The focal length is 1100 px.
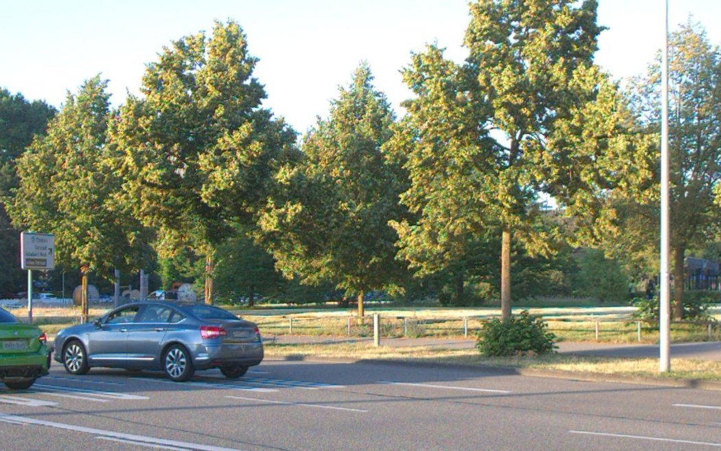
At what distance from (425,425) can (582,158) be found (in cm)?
1501

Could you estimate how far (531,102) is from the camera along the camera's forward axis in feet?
85.2

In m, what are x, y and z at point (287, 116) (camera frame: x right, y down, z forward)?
(-2.24, -3.14, 33.55)

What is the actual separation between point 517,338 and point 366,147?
14059mm

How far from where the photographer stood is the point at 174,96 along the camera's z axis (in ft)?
106

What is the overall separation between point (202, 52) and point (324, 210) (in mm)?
6085

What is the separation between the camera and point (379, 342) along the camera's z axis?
106 feet

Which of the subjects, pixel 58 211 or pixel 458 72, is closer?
pixel 458 72

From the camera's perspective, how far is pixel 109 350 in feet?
70.1

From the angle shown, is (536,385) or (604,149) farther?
(604,149)

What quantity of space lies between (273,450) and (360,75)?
30752 millimetres

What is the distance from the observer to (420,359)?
2636 cm

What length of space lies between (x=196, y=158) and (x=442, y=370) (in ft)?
38.2

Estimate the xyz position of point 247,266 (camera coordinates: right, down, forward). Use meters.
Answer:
(-7.98, 2.76, 77.46)

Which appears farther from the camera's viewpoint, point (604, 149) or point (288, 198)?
point (288, 198)

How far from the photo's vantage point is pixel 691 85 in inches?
1289

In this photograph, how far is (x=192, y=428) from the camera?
41.4 feet

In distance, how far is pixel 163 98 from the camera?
32205 millimetres

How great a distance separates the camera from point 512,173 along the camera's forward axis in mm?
25987

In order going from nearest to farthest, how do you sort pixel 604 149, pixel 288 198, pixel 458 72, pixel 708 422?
pixel 708 422 → pixel 604 149 → pixel 458 72 → pixel 288 198

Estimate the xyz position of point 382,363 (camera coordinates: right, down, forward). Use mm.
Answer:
(540, 3165, 26605)

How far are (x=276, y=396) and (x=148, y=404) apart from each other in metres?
2.36

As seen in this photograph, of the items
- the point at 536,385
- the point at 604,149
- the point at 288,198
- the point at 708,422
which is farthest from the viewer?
the point at 288,198
